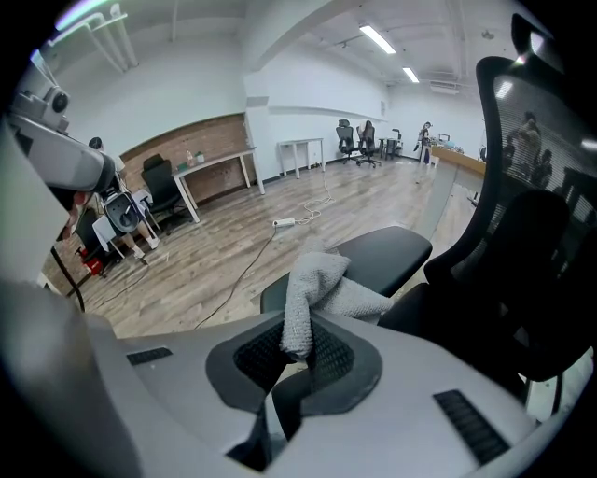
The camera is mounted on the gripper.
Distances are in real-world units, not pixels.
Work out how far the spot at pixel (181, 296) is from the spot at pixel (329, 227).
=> 1.39 m
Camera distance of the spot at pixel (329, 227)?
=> 1.30 m
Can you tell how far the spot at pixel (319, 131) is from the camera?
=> 2.95 m
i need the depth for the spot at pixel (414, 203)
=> 1.50 m
